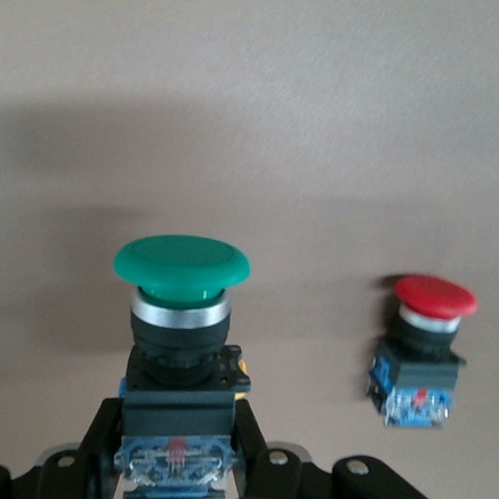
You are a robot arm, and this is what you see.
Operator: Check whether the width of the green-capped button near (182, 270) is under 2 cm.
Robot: no
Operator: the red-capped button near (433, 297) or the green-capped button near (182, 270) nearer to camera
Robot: green-capped button
